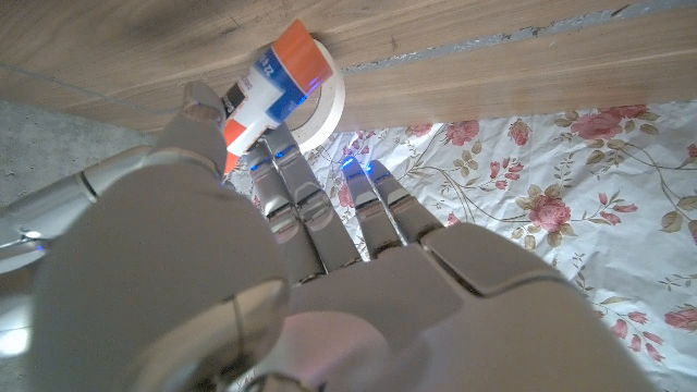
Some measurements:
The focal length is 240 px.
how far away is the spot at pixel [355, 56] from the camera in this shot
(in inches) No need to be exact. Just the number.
12
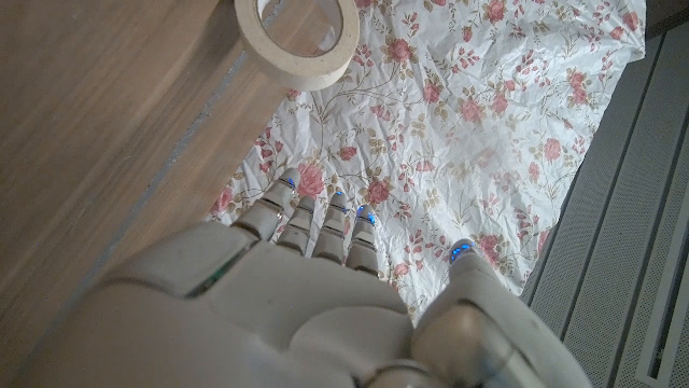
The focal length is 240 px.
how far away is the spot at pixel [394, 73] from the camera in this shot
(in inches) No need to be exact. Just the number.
23
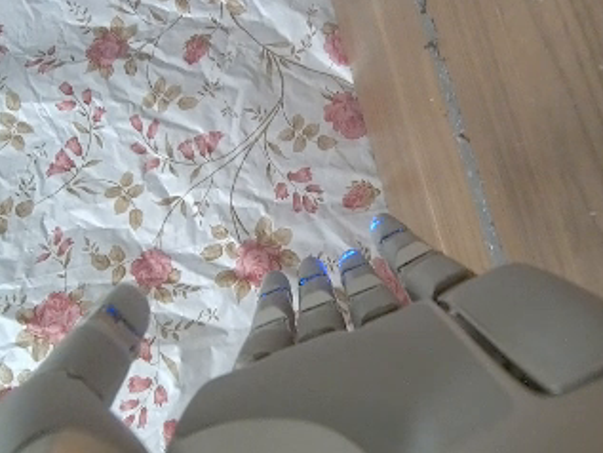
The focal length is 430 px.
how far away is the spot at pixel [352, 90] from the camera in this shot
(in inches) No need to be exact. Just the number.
21
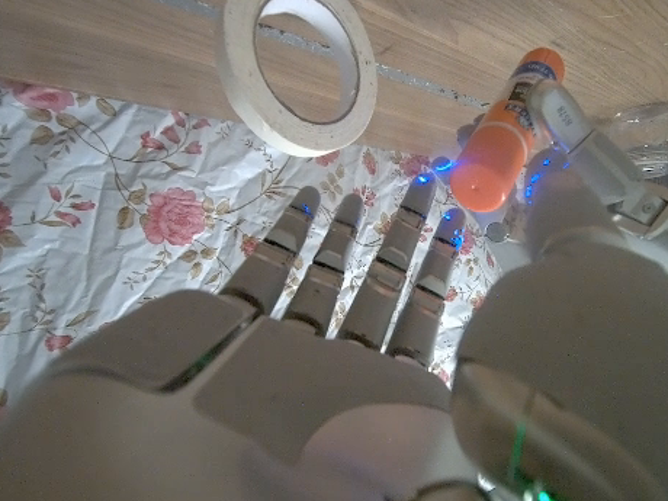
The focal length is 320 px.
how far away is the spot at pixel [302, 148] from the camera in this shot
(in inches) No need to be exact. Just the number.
9
